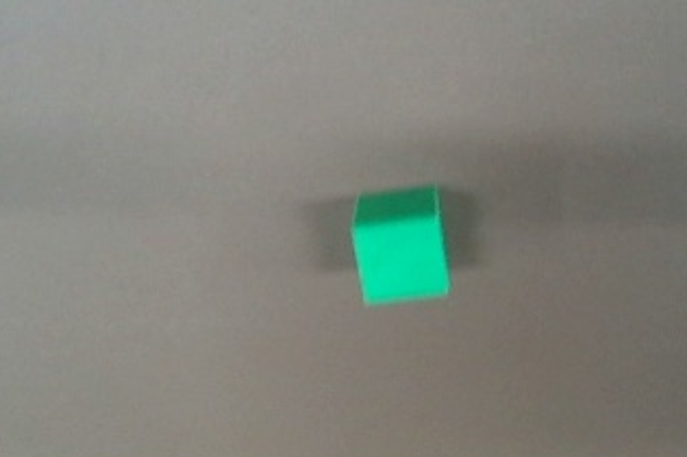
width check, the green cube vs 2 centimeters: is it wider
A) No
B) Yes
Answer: B
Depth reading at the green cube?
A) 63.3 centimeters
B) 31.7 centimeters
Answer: B
